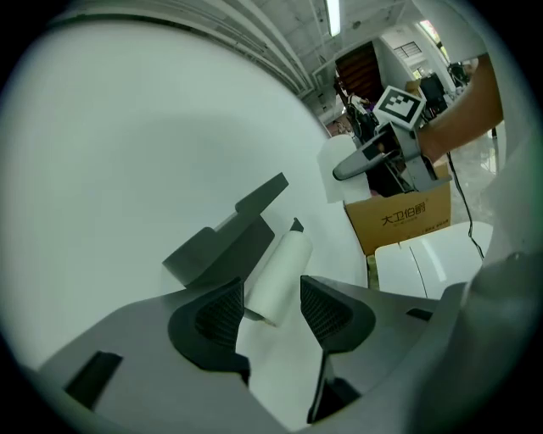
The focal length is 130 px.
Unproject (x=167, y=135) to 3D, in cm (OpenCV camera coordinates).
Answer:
(-17.9, -13.7, 16.0)

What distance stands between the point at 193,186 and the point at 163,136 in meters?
0.108

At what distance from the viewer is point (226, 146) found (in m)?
0.249

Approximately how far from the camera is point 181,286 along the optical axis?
117mm

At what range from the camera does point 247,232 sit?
0.219 meters

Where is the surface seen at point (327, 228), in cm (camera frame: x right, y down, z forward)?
(22.9, 5.4, 50.5)

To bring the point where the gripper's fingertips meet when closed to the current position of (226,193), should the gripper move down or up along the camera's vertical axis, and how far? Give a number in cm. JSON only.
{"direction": "up", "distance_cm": 9.2}

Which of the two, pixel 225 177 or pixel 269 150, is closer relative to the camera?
pixel 225 177

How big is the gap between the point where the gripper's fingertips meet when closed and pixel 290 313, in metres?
0.191

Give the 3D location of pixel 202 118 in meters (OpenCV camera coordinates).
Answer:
(-0.157, -0.217, 0.224)

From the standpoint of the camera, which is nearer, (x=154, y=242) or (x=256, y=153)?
(x=154, y=242)

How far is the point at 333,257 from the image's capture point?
46.5 centimetres

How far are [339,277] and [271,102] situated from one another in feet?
3.305

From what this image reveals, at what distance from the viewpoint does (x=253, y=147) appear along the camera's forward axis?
1.046 feet

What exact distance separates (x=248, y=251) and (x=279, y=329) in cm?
16.3

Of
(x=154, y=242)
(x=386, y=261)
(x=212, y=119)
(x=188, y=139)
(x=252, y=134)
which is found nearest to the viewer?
(x=154, y=242)

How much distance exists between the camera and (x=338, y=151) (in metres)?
0.197

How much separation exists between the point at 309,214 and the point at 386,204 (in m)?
0.763

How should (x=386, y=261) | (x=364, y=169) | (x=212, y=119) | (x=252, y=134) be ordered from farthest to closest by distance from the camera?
(x=386, y=261) → (x=252, y=134) → (x=212, y=119) → (x=364, y=169)

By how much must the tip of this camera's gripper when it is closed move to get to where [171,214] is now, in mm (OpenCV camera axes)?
(-140, -54, 33)

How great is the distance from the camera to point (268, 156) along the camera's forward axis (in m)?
0.356

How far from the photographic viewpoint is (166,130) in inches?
6.27

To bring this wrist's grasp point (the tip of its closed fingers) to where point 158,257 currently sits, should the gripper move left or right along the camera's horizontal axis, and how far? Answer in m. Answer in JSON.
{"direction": "left", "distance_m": 0.142}

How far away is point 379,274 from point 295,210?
61.9 cm

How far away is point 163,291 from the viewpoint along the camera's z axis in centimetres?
10.7

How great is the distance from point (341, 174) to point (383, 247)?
0.696m

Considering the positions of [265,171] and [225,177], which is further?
[265,171]
